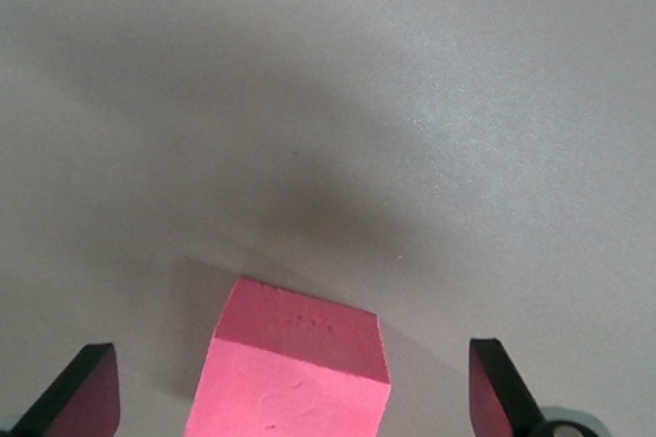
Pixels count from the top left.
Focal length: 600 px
Distance and direction, both horizontal and vertical, from the gripper's aim to the pinkish-red cube at [284, 410]? Answer in centimetres. No need to be exact. 0 left, then 3 down
How far from the camera would you say the pinkish-red cube at [284, 410] is? Answer in centimetres. No need to be exact. Just the number. 19
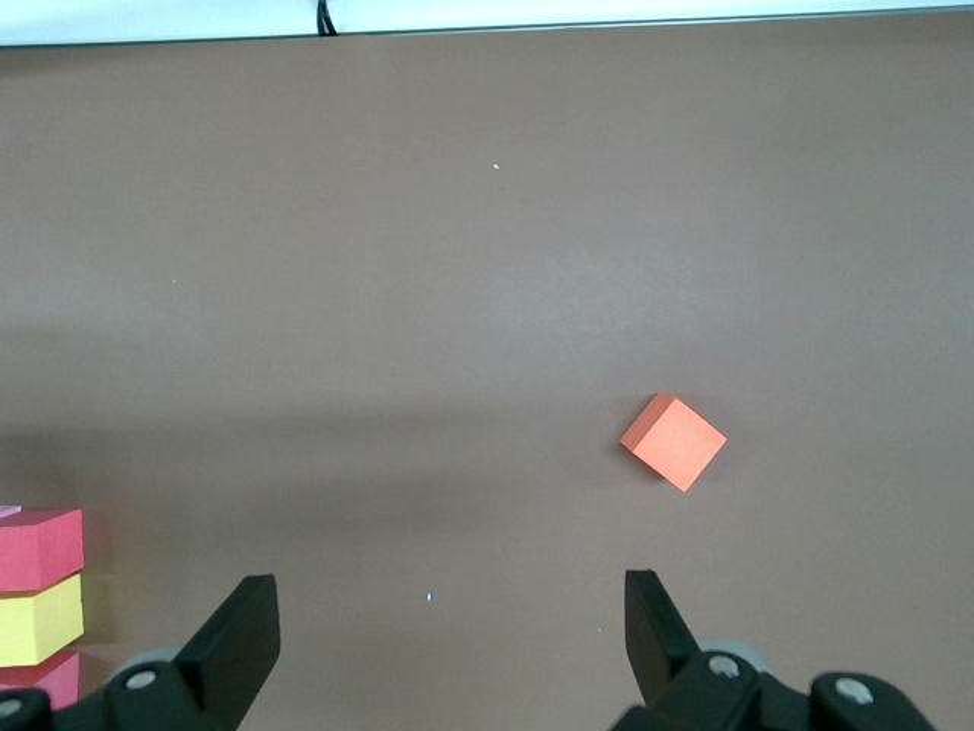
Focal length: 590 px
How far from the camera would you say the orange cube at [673, 442] is? Answer in centimetres. No need to be exact. Just the number. 52
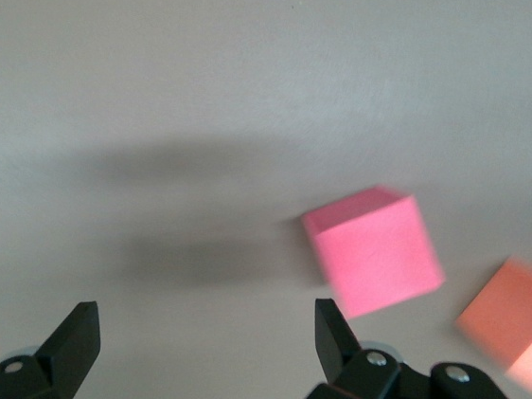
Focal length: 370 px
How far from the camera would you say the red block at [374, 249] is? Answer in centimetres. No need to be exact. Just the number. 22
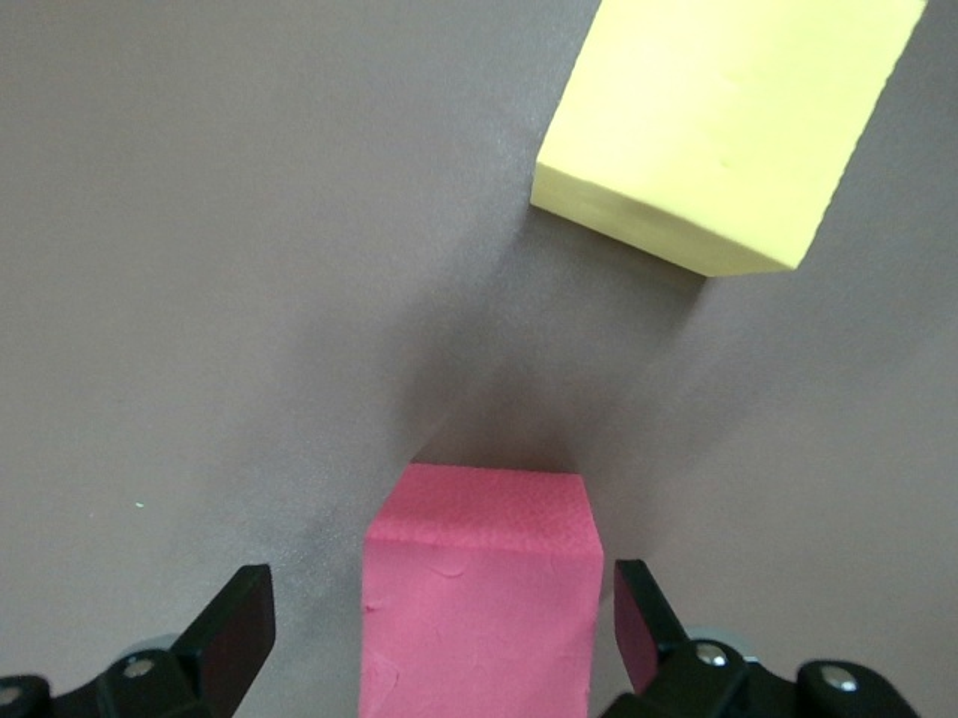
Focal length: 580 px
How far from the camera would you say the yellow block at [735, 120] is? Answer in centimetres. No need to be exact. Just the number. 12
